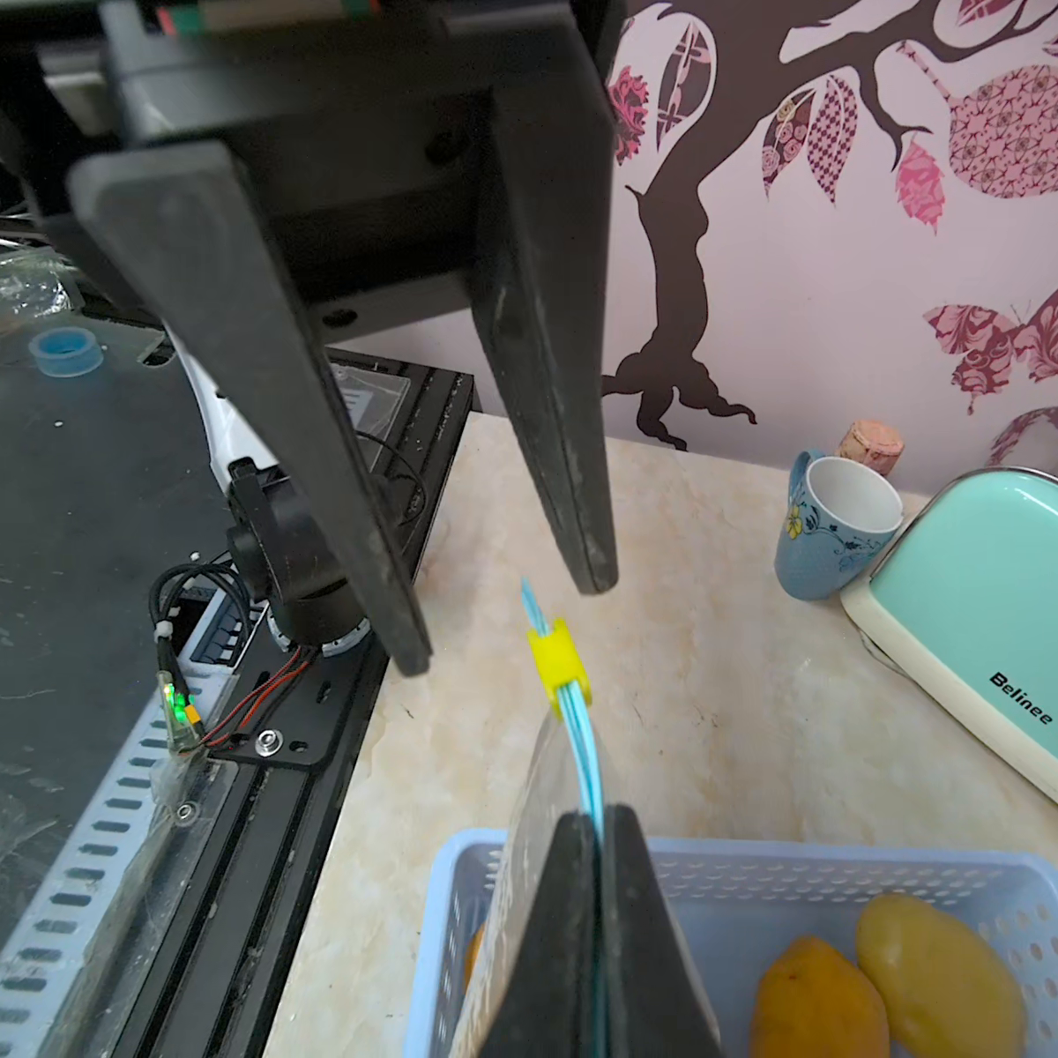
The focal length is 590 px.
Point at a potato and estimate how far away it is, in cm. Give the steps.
Location: (947, 986)
Edge pixels: (867, 975), (1011, 975)
Span in pixels = 1011 - 867 = 144 px
Actual span: about 7.7 cm
Depth = focal length * actual span / span in pixels = 590 * 7.7 / 144 = 31.5 cm
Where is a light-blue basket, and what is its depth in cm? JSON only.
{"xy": [753, 894], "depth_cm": 34.1}
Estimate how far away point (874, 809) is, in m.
0.415
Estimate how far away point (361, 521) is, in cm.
9.6
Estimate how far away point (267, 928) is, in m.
0.320
